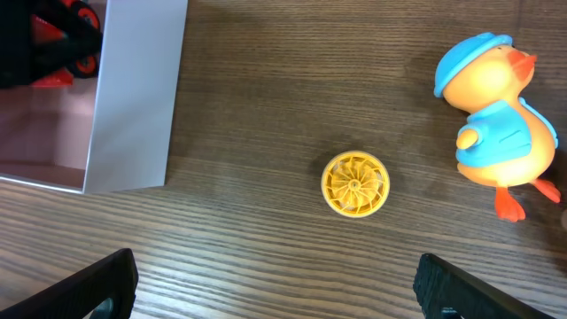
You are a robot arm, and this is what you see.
Counting only the direction the gripper points, the blue cap located at (477, 44) is ahead of the jaw tips by 13.1 cm.
Measured sideways from the fingers, the position of the blue cap located at (477, 44) is 12.8 cm to the right.
As shown by the wrist cam, the gripper reaches the blue cap located at (477, 44) in aim by moving up.
